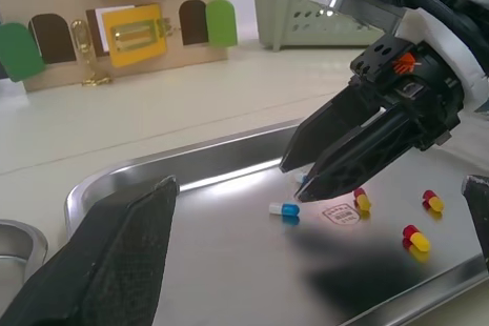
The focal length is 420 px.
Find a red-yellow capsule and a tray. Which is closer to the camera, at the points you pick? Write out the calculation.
Red-yellow capsule: pixel (433, 202), depth: about 26.1 cm
Tray: pixel (288, 285), depth: about 20.8 cm
Compare the depths: 20.8 < 26.1
Closer to the camera: tray
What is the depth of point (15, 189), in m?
0.321
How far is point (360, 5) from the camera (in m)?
0.194
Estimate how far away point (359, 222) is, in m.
0.255
